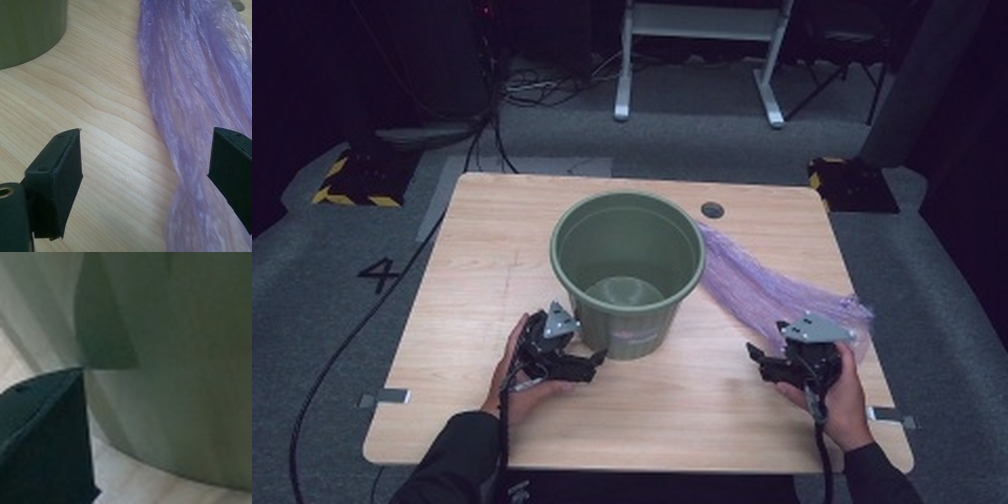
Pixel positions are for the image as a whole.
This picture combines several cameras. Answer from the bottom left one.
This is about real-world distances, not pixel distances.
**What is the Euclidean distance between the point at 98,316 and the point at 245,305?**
The point at 98,316 and the point at 245,305 are 2.1 cm apart.

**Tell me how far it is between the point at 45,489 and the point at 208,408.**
The vector from the point at 45,489 to the point at 208,408 has a length of 2.6 cm.

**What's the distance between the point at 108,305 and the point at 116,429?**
The actual distance between the point at 108,305 and the point at 116,429 is close to 3.2 cm.

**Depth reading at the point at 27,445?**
As far as I can tell, the point at 27,445 is 7.9 cm from the camera.

